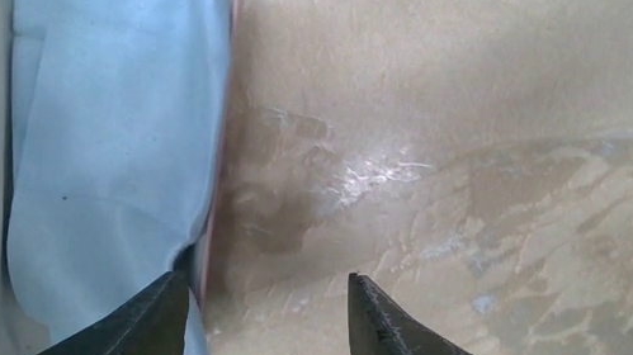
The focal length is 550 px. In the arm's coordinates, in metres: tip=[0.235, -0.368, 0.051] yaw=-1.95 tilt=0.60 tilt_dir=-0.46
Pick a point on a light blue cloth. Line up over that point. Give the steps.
Light blue cloth: pixel (118, 138)
Going straight down, the gripper lands at: (265, 239)
Offset right in the picture: about -0.044 m
Offset up in the picture: about 0.035 m
Picture right, in the arm's axes = (cos(yaw), sin(yaw)) = (cos(-1.95), sin(-1.95)) = (-0.370, -0.929)
Picture up, in the arm's axes = (-sin(yaw), cos(yaw)) = (0.929, -0.370)
Move = offset right * picture right + offset up * picture up = -0.044 * (-0.370, -0.929) + 0.035 * (0.929, -0.370) = (0.049, 0.028) m
Goal = tip + move = (0.235, -0.368) + (0.049, 0.028) = (0.284, -0.340) m
Distance to move = sqrt(0.049^2 + 0.028^2) = 0.056 m
Lined up before moving (within 0.02 m)? 0.056 >= 0.02, so no
